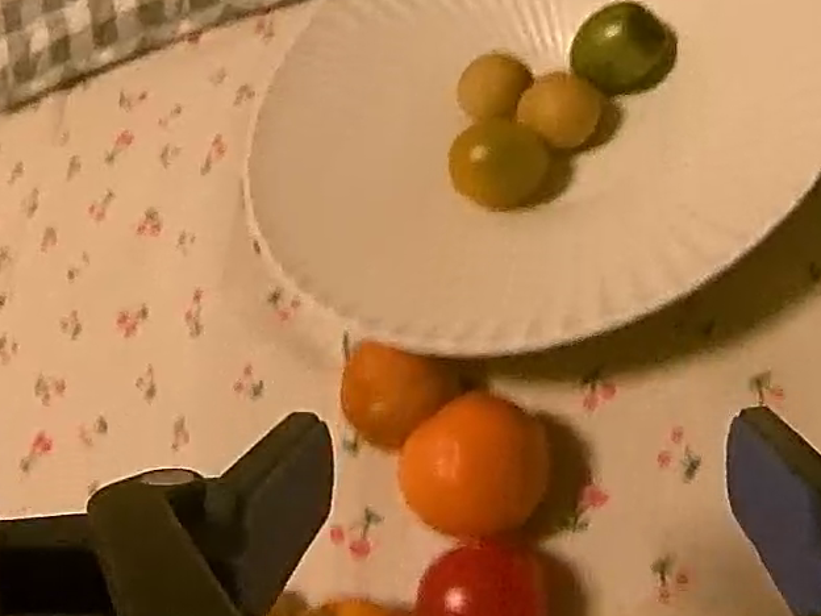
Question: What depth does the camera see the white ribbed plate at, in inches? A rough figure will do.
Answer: about 13 in

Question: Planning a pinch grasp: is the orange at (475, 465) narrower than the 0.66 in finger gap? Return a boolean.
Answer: false

